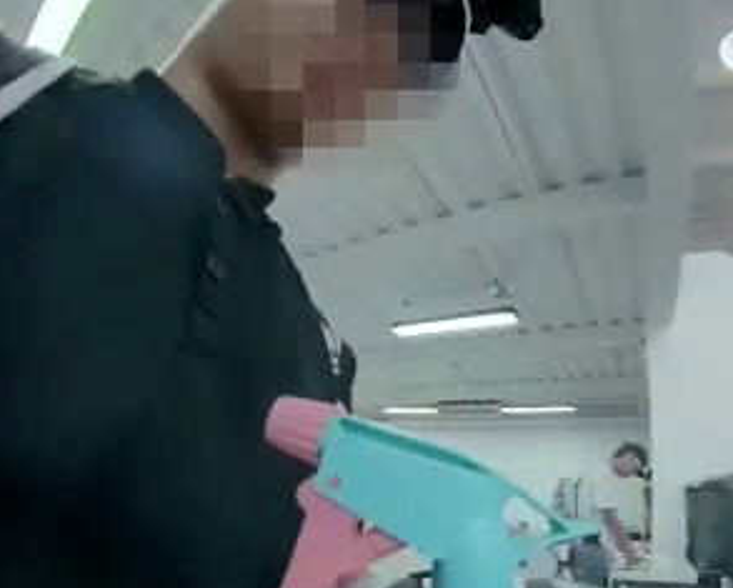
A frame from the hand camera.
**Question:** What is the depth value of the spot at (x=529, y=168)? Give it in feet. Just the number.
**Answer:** 7.0

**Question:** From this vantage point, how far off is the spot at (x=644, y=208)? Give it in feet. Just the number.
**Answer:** 6.1

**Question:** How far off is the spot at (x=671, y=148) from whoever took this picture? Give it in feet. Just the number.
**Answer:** 4.7

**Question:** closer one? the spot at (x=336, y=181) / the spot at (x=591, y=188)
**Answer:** spot at (x=591, y=188)

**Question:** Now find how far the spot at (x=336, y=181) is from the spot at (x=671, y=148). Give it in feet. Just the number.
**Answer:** 6.4

